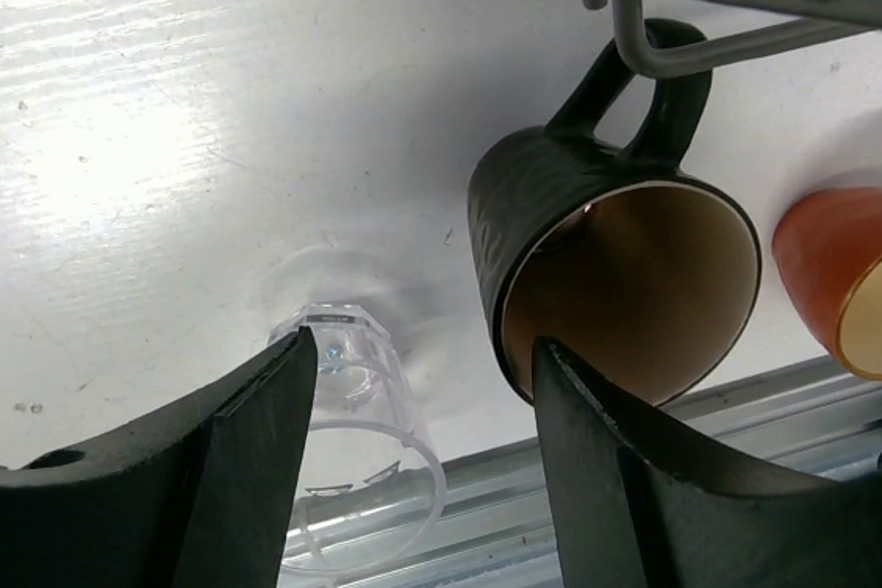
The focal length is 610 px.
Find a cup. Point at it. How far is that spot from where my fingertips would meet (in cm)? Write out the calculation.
Where the fingertips would meet: at (422, 345), depth ~ 14.9 cm
Cup: at (860, 254), depth ~ 19.3 cm
Ahead = object depth - fingertip depth = 19.3 - 14.9 = 4.4 cm
Right of the fingertips ~ 13.8 cm
Down from the fingertips ~ -2.4 cm
Total distance = sqrt(ahead**2 + right**2 + down**2) = sqrt(4.4**2 + 13.8**2 + (-2.4)**2) = 14.7 cm
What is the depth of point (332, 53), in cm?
18.0
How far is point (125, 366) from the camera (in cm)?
22.0
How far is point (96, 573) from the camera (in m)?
0.060
